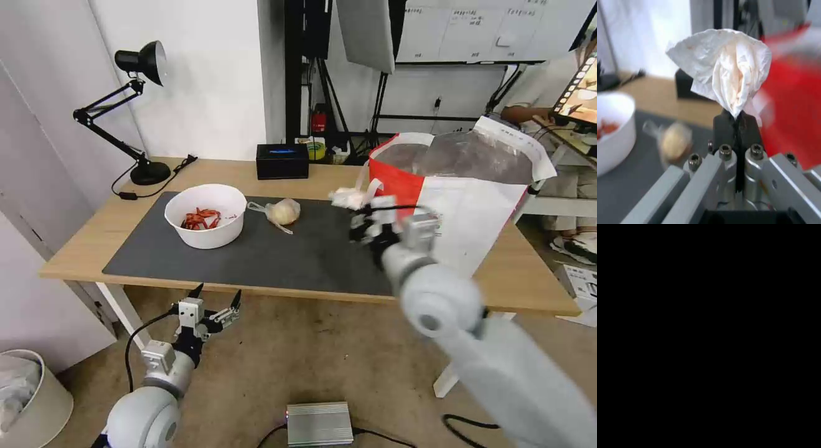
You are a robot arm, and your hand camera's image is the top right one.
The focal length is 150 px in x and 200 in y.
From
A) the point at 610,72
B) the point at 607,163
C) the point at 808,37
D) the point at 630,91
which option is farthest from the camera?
the point at 610,72

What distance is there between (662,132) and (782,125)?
38.6 cm

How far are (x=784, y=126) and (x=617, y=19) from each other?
1027mm

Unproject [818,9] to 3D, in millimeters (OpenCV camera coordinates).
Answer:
(1667, -1173, 2191)

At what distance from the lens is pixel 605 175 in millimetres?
422

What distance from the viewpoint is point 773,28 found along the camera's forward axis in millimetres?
2694

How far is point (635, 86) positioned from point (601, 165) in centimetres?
48.3

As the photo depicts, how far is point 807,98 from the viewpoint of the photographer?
0.400 ft

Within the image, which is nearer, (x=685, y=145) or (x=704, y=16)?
(x=685, y=145)

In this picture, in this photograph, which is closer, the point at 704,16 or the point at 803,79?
the point at 803,79

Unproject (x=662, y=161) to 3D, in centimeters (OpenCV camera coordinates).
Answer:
(-13.1, 10.7, 44.0)

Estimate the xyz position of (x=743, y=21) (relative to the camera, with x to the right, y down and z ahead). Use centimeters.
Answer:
(43.4, -85.7, 187.4)

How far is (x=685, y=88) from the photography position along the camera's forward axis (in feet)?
2.23

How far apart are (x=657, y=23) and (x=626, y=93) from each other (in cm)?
30.8

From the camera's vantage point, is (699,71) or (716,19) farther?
(716,19)

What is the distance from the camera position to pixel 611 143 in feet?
1.31

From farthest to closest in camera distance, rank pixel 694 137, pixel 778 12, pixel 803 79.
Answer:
pixel 778 12 > pixel 694 137 > pixel 803 79

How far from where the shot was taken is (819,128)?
118 mm

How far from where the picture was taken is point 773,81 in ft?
0.50

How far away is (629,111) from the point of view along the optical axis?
20.11 inches

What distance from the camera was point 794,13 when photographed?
146.6cm

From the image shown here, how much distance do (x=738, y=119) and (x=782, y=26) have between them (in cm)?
303.9

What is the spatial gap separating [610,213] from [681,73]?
44.0 cm
